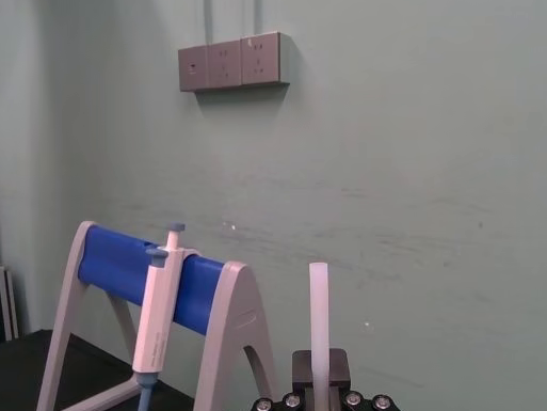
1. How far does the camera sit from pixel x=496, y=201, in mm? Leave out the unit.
595
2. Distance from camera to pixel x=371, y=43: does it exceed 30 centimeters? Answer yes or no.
yes
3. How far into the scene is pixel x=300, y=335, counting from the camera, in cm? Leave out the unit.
83.6
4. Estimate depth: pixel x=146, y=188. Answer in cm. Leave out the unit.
107.1
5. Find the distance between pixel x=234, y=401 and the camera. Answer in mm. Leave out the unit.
955
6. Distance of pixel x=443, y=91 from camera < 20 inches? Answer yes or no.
no
